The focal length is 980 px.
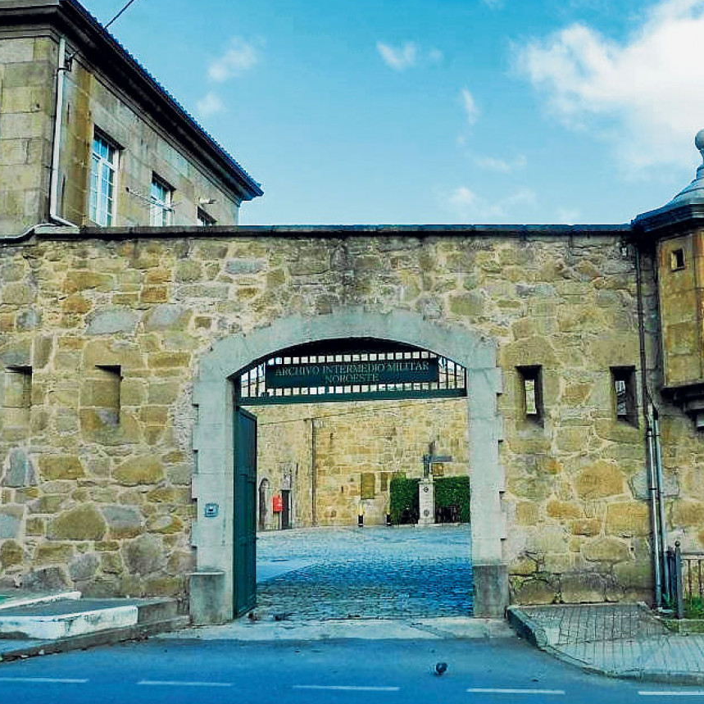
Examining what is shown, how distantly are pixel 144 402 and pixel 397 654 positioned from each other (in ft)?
13.9

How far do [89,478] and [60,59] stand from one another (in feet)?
19.9

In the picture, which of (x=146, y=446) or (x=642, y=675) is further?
(x=146, y=446)

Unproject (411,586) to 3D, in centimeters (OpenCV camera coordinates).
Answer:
(86, 338, 1416)

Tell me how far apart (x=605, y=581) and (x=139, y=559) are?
5.14 m

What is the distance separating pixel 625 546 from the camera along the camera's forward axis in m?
10.7

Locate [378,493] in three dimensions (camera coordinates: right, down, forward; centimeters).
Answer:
(102, 552, 3821)

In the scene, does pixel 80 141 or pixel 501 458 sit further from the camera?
pixel 80 141

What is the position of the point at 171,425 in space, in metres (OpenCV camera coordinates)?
(-2.05, 0.84, 11.15)

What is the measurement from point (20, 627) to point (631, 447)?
6.61 metres

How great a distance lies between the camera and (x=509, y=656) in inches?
339

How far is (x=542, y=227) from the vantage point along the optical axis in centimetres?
1125

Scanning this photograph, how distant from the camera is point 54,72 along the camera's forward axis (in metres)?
13.4

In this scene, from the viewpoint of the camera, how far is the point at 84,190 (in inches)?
550

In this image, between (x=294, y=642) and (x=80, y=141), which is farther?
(x=80, y=141)

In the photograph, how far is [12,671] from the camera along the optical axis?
7.71m

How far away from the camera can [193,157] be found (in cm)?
1875

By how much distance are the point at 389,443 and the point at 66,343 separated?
27.8m

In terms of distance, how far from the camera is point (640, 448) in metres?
10.9

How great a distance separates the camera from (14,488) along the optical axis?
11191 mm

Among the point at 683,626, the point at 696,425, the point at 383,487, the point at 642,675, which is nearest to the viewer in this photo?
the point at 642,675

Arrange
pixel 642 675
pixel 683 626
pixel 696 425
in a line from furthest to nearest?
pixel 696 425 → pixel 683 626 → pixel 642 675

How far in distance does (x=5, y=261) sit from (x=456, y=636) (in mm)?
6704
